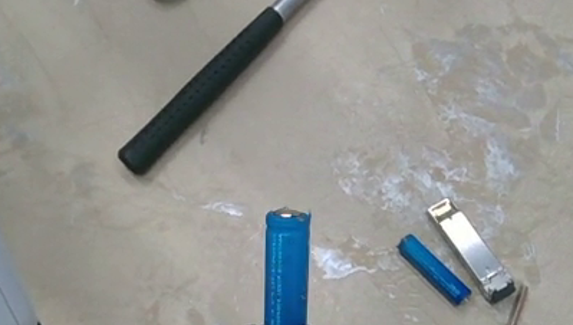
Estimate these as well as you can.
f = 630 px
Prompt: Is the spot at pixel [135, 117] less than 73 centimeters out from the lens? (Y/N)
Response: Y

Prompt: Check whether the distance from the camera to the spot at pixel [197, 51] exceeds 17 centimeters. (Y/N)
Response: Y

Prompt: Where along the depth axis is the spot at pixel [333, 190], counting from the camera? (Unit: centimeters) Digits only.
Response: 34.0

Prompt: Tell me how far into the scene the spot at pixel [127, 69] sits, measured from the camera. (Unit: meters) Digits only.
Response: 0.403

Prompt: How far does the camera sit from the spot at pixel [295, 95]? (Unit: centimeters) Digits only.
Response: 37.2

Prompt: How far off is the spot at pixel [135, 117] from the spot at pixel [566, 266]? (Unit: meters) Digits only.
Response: 0.257

